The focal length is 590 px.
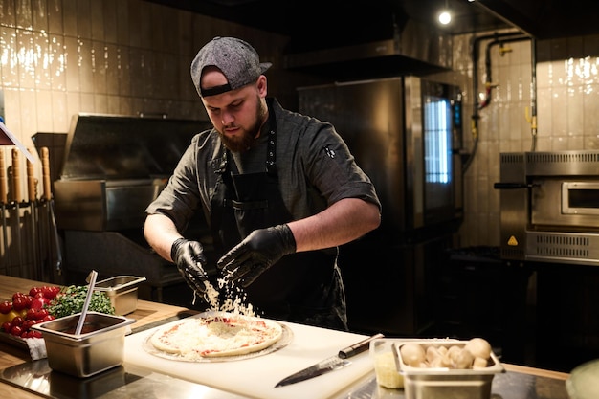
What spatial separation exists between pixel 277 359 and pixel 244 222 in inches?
28.9

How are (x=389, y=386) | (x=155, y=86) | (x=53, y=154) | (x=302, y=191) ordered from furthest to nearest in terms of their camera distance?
(x=155, y=86)
(x=53, y=154)
(x=302, y=191)
(x=389, y=386)

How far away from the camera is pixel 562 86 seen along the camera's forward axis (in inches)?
185

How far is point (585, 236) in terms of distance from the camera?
3504mm

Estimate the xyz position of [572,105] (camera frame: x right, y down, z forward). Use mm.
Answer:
(2177, -747, 4703)

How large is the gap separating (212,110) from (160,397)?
109cm

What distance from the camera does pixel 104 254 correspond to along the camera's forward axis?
3.65m

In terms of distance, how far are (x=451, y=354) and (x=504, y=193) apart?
283 centimetres

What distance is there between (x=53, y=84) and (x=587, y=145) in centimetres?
399

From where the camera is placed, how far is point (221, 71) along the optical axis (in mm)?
2002

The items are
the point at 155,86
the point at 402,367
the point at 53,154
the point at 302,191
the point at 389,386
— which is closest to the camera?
the point at 402,367

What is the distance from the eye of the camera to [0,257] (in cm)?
363

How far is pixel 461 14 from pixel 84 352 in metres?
4.62

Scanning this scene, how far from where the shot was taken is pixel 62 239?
12.9 ft

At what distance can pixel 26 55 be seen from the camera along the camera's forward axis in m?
3.71

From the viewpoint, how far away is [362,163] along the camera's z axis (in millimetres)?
4723

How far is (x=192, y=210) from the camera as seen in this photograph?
2.38m

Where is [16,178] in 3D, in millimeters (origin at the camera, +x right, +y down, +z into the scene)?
(-1720, -128, 3590)

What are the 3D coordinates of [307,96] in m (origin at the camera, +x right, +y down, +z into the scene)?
(0.07, -0.88, 5.04)

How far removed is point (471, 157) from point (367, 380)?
13.8 ft

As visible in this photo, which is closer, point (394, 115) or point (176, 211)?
point (176, 211)

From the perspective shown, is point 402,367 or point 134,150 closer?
point 402,367

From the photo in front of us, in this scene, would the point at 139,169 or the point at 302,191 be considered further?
the point at 139,169
